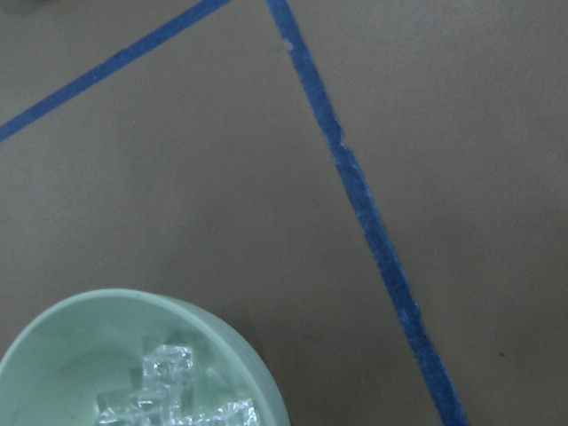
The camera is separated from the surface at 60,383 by 18.7 cm.
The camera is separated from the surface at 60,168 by 24.0 cm.
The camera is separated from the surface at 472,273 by 16.9 cm.
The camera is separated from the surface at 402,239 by 17.9 cm.
